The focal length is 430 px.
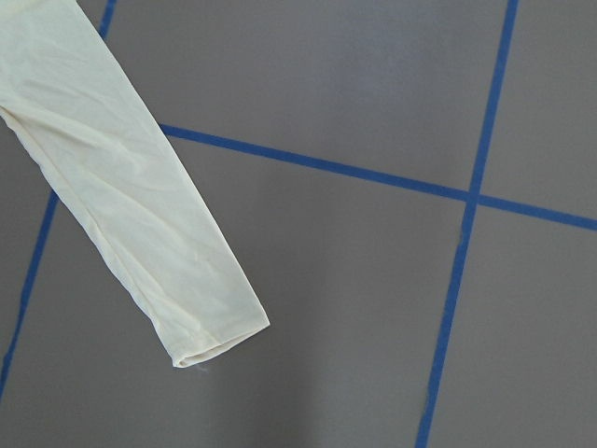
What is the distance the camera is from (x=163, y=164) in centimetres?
42.9

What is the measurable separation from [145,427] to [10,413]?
0.136 metres

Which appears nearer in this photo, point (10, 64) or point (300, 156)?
point (300, 156)

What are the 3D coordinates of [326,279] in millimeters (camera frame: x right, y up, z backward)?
(26, -54, -407)

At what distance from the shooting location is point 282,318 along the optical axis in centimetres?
40.7

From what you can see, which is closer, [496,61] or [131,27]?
[496,61]

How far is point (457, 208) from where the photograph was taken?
40.5cm

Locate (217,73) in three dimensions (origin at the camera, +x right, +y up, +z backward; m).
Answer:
(-0.083, 0.151, -0.435)

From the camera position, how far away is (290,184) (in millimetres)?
419

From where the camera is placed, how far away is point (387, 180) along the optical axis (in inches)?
16.23

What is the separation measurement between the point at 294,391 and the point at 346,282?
0.112 metres

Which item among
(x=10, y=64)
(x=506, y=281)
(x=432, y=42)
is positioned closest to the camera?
(x=506, y=281)

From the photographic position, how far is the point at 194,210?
0.422 meters

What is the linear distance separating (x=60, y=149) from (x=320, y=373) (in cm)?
34.2

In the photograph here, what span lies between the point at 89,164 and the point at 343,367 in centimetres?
32.0

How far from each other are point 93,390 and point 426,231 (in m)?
0.352

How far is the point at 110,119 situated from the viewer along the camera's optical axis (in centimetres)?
43.8

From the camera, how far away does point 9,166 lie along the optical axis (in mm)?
442

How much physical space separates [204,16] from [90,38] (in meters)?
0.122

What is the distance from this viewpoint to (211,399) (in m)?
0.405

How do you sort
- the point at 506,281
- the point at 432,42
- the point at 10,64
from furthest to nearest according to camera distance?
the point at 10,64
the point at 432,42
the point at 506,281

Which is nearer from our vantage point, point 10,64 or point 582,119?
point 582,119

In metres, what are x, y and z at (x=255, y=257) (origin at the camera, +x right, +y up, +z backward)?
(-0.043, -0.033, -0.415)
